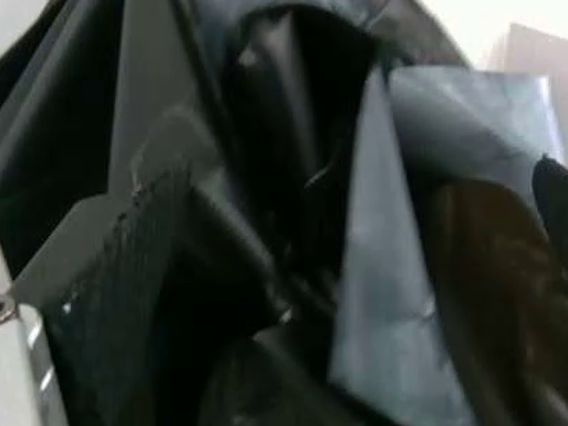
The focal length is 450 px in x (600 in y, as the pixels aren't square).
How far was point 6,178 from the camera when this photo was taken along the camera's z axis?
10.50 inches

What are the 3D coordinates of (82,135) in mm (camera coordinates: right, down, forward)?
(-122, -36, 287)

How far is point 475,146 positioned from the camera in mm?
201

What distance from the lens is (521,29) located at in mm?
610

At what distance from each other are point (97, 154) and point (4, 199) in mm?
52

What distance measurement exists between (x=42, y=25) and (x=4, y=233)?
0.096m

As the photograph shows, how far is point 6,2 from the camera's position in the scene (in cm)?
27.5

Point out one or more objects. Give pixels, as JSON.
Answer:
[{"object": "garbage bag", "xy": [299, 113]}]

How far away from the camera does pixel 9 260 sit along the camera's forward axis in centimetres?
28.5

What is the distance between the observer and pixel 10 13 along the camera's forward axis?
278 millimetres

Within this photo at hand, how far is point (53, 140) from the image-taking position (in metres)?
0.277

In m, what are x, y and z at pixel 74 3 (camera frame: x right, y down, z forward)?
(-0.123, -0.093, 0.272)

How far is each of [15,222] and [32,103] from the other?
55 mm

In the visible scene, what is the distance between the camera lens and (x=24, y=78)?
268 millimetres

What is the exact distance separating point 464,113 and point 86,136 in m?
0.223
